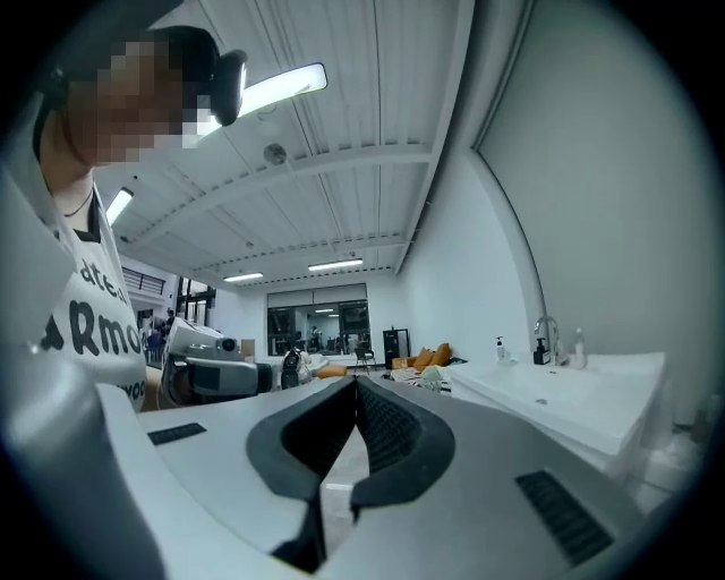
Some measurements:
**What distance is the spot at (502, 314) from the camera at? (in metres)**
1.027 metres

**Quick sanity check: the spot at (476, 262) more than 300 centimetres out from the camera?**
no

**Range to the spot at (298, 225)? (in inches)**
105.1 inches

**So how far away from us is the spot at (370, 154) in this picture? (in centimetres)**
142.5 centimetres

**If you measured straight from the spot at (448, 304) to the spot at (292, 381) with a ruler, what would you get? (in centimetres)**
257.5 centimetres

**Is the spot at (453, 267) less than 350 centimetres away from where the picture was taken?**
yes

